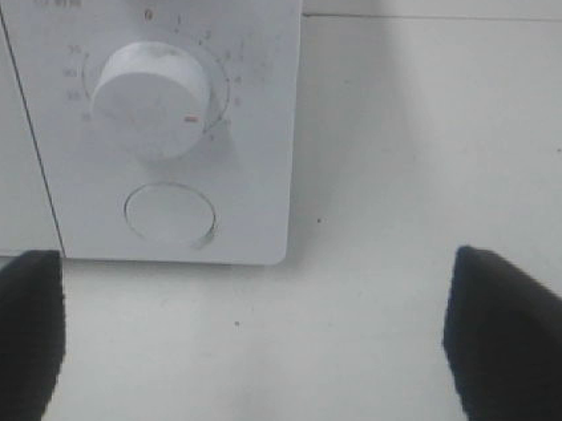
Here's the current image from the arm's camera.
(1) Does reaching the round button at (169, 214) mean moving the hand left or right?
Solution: Left
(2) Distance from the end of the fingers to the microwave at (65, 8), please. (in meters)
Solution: About 0.123 meters
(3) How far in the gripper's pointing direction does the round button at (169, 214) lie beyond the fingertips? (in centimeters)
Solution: About 13.1 centimeters
